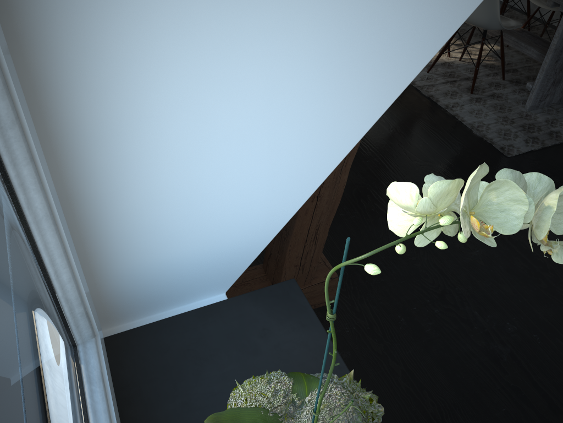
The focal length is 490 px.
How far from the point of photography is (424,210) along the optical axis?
11.4 inches

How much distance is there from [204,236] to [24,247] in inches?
169

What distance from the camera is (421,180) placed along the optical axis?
2.62 m

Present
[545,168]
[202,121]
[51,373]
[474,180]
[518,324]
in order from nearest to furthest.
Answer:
[474,180] < [202,121] < [518,324] < [545,168] < [51,373]

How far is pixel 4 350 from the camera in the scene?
15.1 ft

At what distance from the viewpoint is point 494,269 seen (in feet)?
7.06

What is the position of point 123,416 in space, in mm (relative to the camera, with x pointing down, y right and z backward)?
(262, -201, -623)

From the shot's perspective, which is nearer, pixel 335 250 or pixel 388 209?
pixel 388 209

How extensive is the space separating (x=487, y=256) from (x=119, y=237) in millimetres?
1964

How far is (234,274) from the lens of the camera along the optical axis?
761 millimetres

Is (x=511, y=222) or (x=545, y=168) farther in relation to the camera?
(x=545, y=168)

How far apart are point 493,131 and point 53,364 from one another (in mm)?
3892

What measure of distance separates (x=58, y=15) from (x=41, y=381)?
15.4 feet

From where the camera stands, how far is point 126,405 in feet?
2.08

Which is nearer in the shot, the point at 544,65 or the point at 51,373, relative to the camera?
the point at 544,65

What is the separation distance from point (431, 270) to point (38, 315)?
143 inches

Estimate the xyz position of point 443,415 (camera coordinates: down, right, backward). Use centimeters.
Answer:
(68, 54, -164)

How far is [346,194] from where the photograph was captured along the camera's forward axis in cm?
250

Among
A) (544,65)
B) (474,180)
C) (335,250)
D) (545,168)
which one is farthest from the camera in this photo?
(544,65)

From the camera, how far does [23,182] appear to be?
1.36 feet

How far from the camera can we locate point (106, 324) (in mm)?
714

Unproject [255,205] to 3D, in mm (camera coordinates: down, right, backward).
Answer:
(-9, -36, -686)

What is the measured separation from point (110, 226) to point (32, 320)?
4427mm
